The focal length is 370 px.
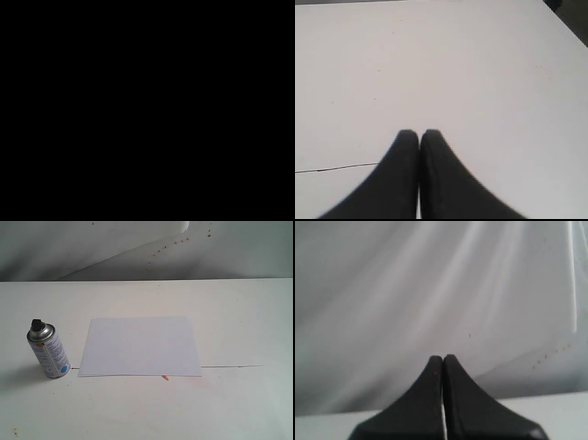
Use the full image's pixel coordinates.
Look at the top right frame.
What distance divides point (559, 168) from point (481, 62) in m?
0.193

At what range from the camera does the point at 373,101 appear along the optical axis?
1.415 feet

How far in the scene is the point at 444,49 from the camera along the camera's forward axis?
0.531 meters

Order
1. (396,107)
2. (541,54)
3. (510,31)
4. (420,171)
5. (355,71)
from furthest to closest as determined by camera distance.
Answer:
(510,31) → (541,54) → (355,71) → (396,107) → (420,171)

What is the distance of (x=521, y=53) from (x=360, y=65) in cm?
22.3

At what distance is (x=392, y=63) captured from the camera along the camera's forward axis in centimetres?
49.8

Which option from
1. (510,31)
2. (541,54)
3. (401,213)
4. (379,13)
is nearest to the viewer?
(401,213)

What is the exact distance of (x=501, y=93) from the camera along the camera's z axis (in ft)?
1.483

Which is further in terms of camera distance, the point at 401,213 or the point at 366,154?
the point at 366,154

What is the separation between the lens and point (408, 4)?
654 mm

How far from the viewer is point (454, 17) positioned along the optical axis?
614 millimetres

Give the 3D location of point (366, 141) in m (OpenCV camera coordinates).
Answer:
(-0.077, 0.032, 0.381)

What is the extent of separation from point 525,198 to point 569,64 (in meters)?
0.240

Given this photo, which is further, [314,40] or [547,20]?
[547,20]

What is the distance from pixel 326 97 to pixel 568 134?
27.2cm

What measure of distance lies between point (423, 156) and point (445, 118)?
31.3cm

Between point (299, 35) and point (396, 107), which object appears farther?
point (299, 35)

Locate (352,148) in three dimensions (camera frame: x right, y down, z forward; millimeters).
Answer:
(-89, 38, 372)

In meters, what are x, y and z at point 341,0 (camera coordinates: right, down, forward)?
(-0.199, -0.218, 0.715)

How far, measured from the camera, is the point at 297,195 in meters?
0.326

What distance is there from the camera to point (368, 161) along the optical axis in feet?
1.179

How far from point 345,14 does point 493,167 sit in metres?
0.398

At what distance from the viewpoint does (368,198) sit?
0.249ft
